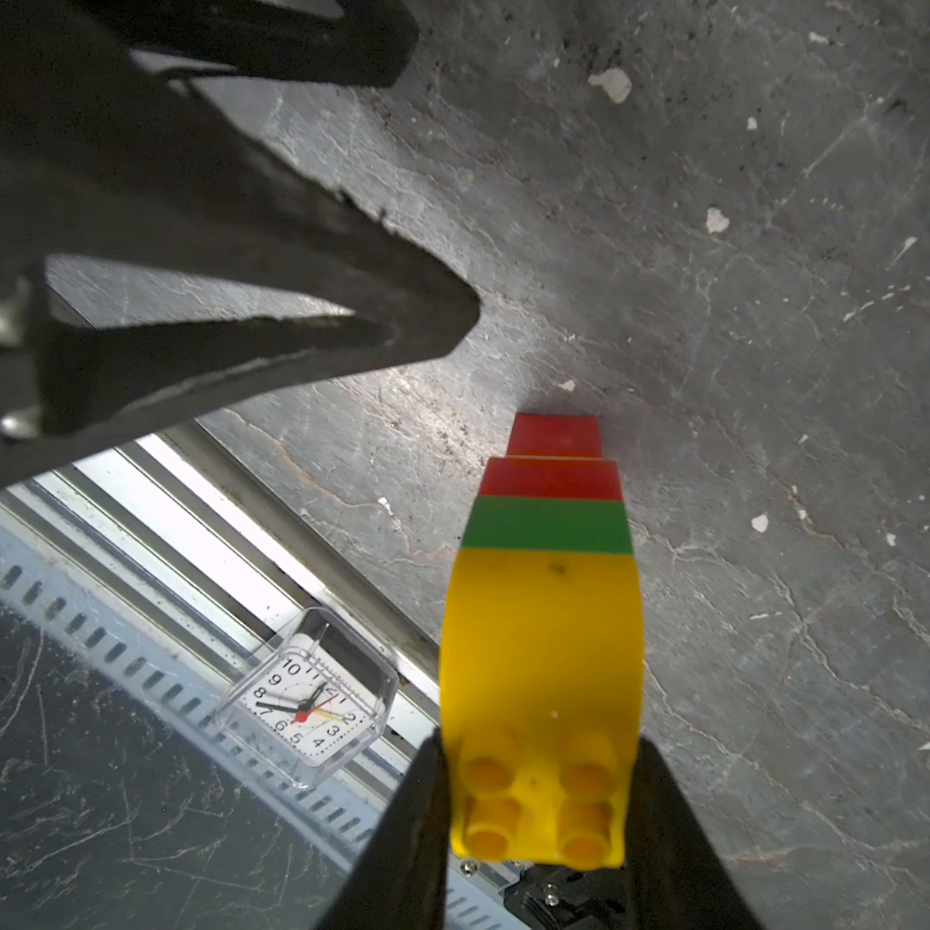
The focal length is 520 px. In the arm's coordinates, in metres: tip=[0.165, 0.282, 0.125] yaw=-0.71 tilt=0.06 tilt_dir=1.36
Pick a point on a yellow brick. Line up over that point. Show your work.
Yellow brick: pixel (544, 642)
Where the gripper would land: (546, 764)
Offset right in the picture ~ 0.000 m
Offset up in the picture ~ 0.022 m
Picture right, in the arm's axes = (cos(yaw), sin(yaw)) = (cos(-0.71), sin(-0.71)) = (0.758, -0.652)
Picture up, in the arm's axes = (-sin(yaw), cos(yaw)) = (0.652, 0.758)
Move = offset right * picture right + offset up * picture up = 0.000 * (0.758, -0.652) + 0.022 * (0.652, 0.758) = (0.014, 0.017) m
New position = tip + move = (0.165, 0.282) + (0.014, 0.017) = (0.179, 0.299) m
Distance to move = sqrt(0.014**2 + 0.017**2) = 0.022 m
Lined up to begin with (within 0.02 m)? 0.022 >= 0.02, so no
